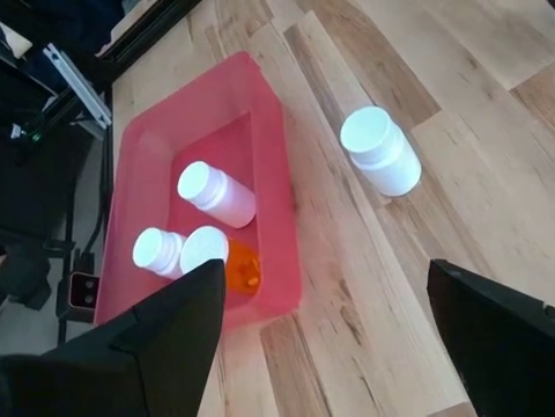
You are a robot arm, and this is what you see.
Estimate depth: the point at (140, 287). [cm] 38.4 centimetres
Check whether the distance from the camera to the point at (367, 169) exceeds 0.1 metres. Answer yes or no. yes
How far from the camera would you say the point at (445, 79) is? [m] 0.307 metres
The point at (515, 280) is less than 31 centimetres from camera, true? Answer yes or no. yes
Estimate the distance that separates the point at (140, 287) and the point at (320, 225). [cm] 19.6 centimetres
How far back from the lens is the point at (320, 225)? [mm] 324 millimetres
